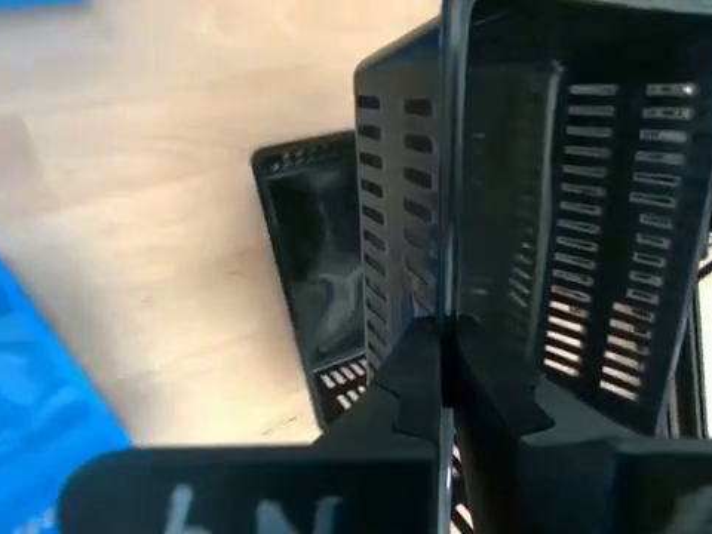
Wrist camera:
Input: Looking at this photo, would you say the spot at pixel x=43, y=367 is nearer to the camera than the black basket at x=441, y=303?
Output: No
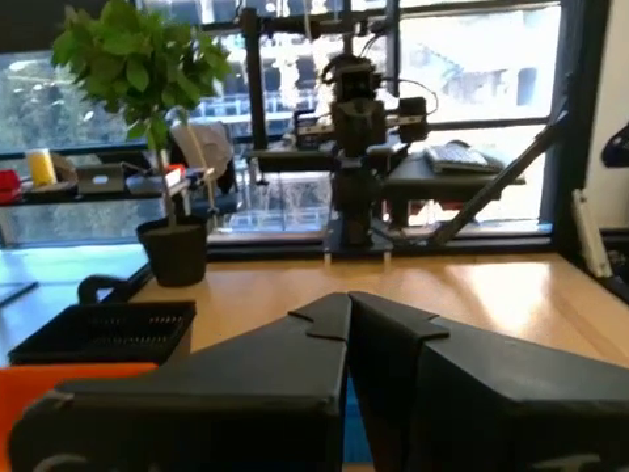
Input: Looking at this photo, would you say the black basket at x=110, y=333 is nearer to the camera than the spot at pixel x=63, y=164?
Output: Yes
